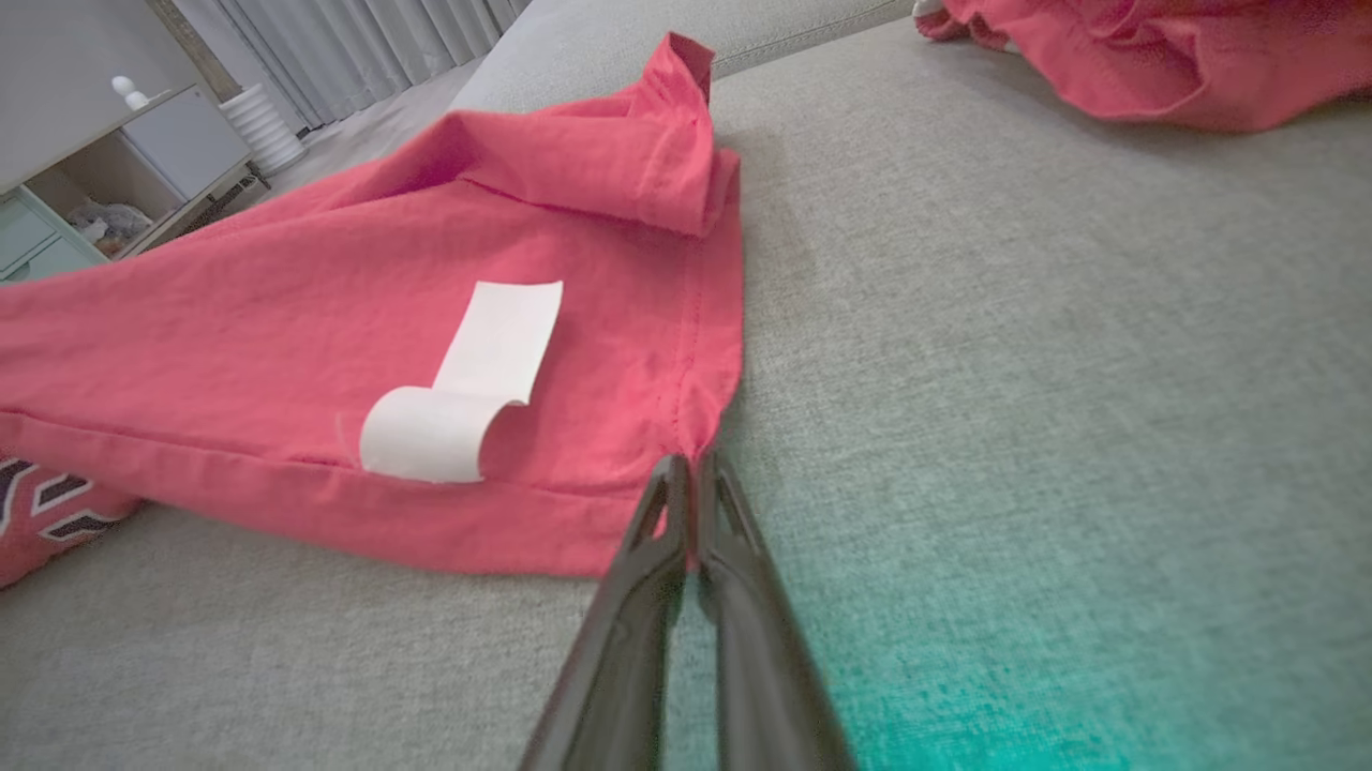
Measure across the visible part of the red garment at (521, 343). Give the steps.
Real size: about 18.1 cm
Endpoints: (119, 488), (741, 265)
Apparent size = sqrt((741 - 119)^2 + (488 - 265)^2) = 661 px
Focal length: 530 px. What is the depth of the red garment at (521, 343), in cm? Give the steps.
Distance = focal length * real size / apparent size = 530 * 18.1 / 661 = 14.5 cm
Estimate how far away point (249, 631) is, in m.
0.126
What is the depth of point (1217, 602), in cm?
7.8
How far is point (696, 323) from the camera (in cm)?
13.9
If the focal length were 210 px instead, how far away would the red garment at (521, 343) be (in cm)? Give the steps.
Distance = focal length * real size / apparent size = 210 * 18.1 / 661 = 5.8 cm
